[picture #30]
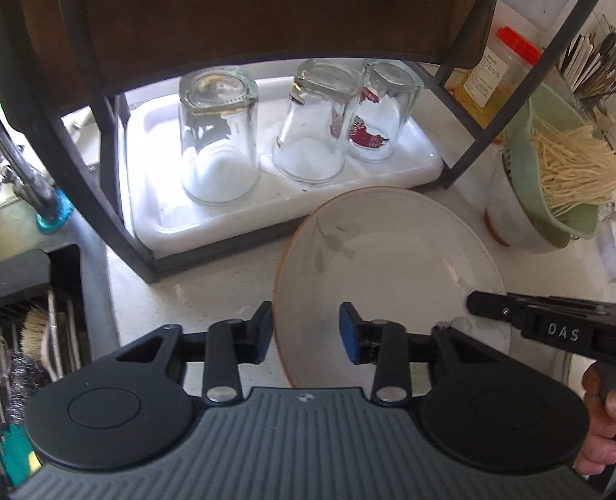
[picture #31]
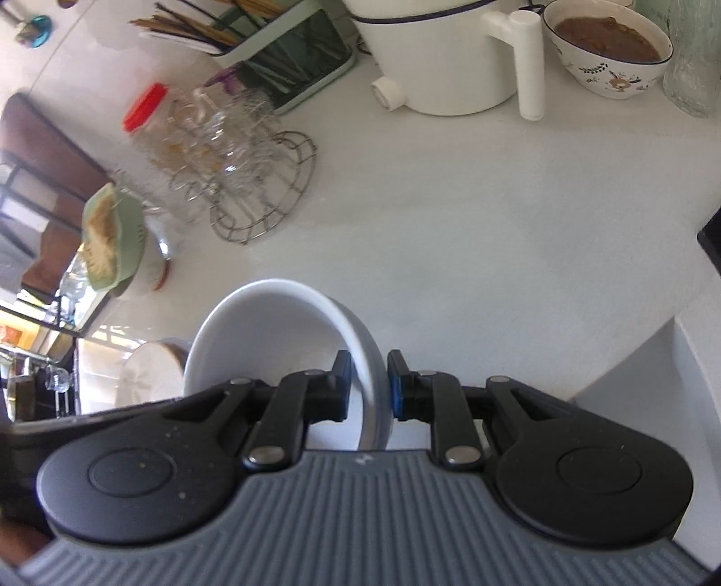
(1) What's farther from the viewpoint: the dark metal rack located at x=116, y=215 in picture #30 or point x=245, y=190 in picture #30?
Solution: Point x=245, y=190 in picture #30.
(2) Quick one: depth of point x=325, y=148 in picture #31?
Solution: Approximately 38.0 cm.
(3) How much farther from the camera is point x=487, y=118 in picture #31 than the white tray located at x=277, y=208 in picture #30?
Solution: 10.7 cm.
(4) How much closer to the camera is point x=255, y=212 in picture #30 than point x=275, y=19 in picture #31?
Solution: 12.4 cm.
